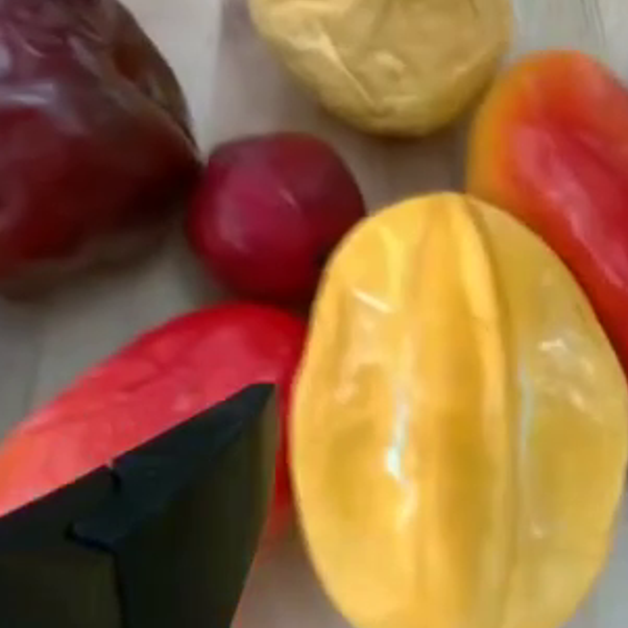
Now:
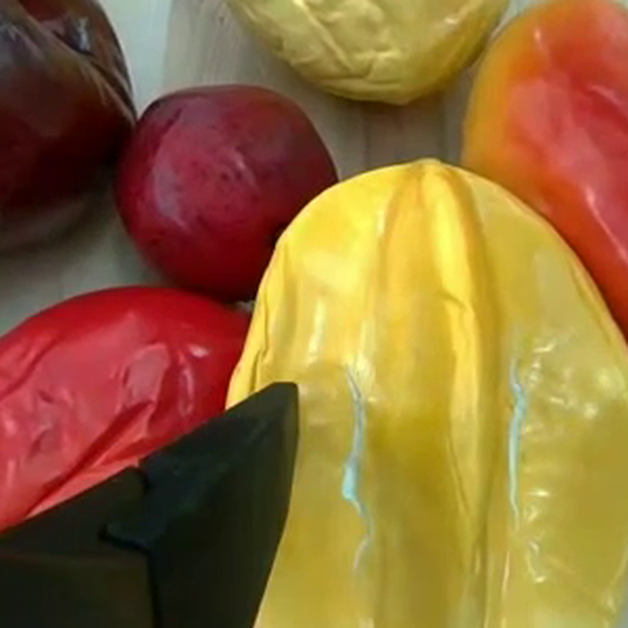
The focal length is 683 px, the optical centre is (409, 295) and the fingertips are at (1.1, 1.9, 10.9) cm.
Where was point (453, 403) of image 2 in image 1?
[481, 399]
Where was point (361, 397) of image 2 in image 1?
[402, 394]
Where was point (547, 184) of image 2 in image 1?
[541, 211]
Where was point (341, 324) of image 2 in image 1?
[384, 334]
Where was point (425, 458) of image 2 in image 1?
[453, 439]
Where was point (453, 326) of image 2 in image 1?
[478, 336]
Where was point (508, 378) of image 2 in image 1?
[519, 376]
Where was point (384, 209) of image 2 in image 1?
[417, 238]
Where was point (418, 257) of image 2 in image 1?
[446, 278]
